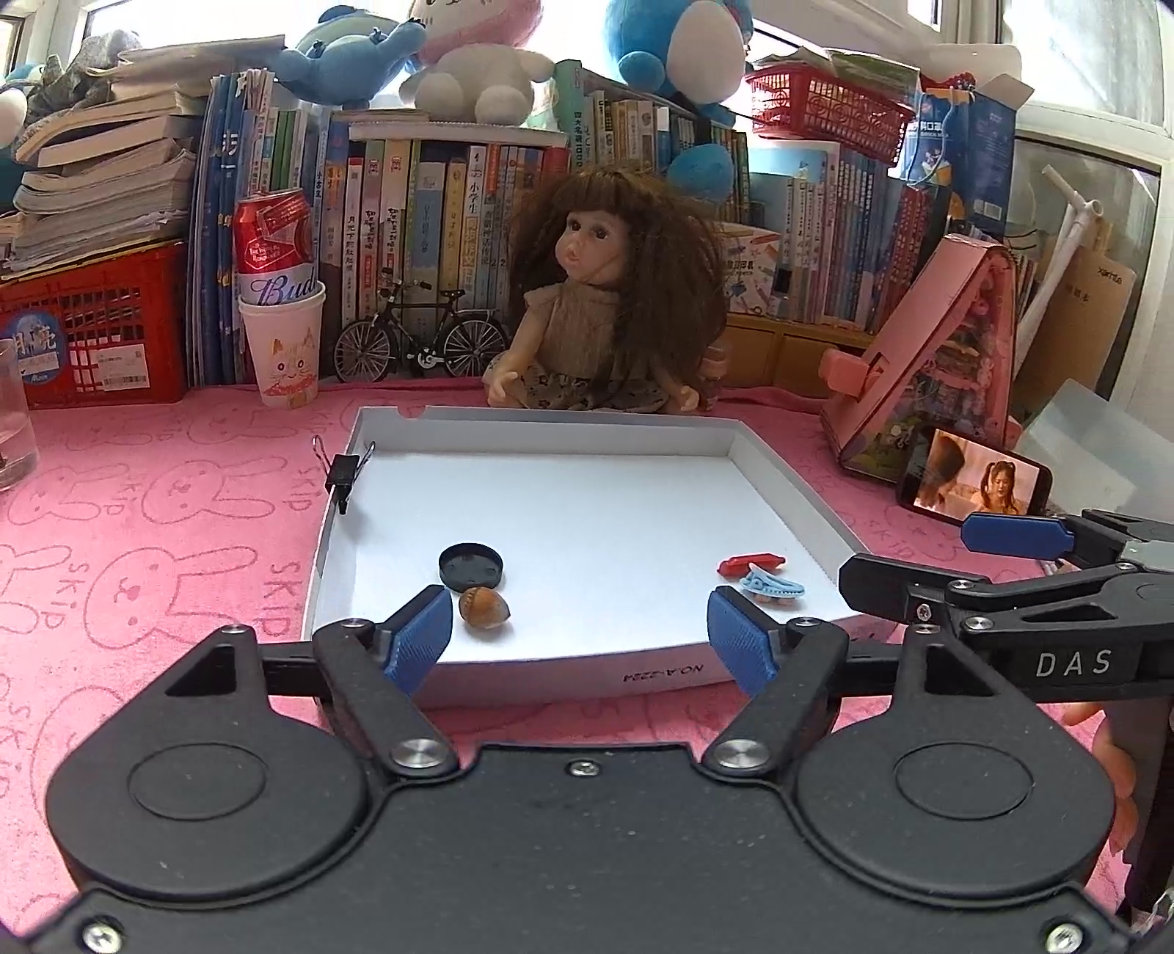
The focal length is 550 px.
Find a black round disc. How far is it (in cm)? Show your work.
Location: (467, 564)
Edges: (439, 570), (502, 562)
Span in the image = sqrt((502 - 439)^2 + (570 - 562)^2) = 64 px
Physical span: about 3.4 cm
Depth = focal length * physical span / span in the image = 550 * 3.4 / 64 = 29.2 cm
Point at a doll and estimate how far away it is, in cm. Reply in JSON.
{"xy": [617, 263], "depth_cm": 41.5}
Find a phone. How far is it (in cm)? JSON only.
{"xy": [952, 478], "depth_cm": 41.4}
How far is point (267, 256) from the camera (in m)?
0.346
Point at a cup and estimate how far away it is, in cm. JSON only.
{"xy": [283, 332], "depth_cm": 38.2}
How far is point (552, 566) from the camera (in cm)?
30.0
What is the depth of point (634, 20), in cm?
43.4
